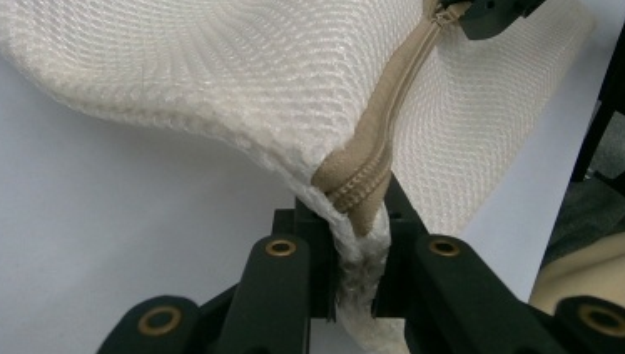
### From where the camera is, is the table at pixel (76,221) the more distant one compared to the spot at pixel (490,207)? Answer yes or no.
no

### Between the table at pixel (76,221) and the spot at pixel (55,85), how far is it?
43 millimeters

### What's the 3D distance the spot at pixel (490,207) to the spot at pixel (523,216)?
19 millimeters

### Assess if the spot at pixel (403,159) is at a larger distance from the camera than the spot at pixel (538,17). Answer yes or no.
no

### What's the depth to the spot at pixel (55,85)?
94 millimeters

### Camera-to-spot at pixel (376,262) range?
77 millimeters

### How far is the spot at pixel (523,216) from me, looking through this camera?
162 millimeters

